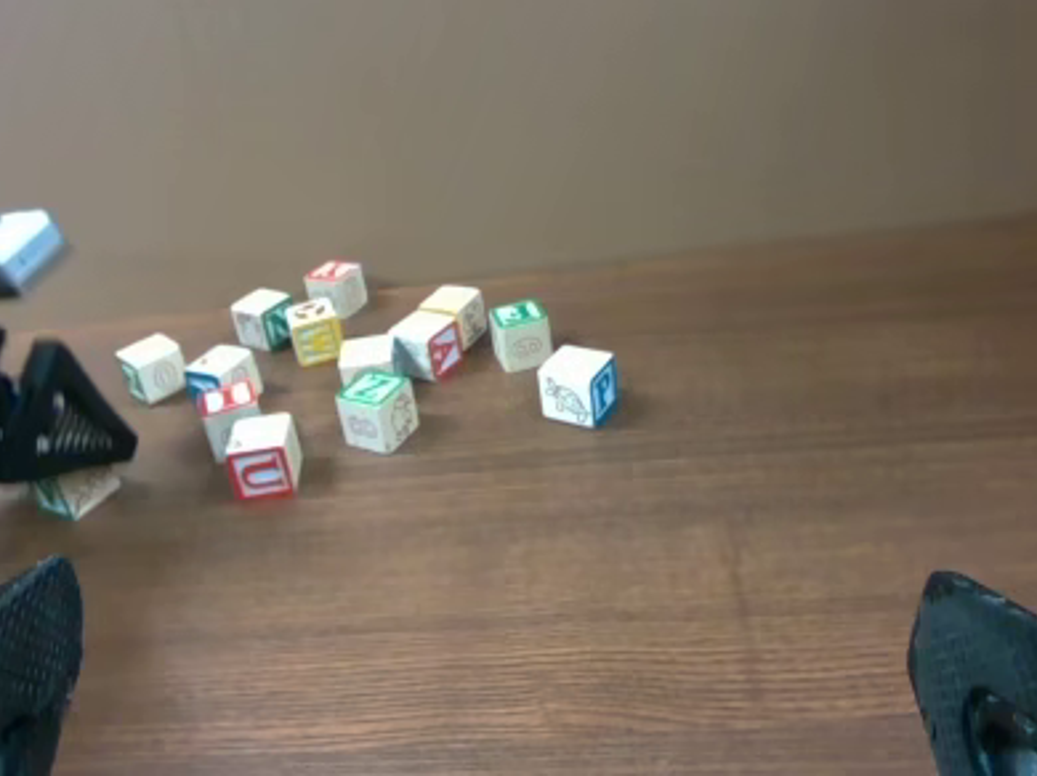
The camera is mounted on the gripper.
Width of the pale wooden cube seen at (578, 373) greater than 2.4 cm? yes
Quick one: is the baseball block seen at (378, 402) under 9 cm wide? yes
How far is the pale wooden cube seen at (578, 373) located from the baseball block seen at (378, 402)? A rough figure will do. 10 cm
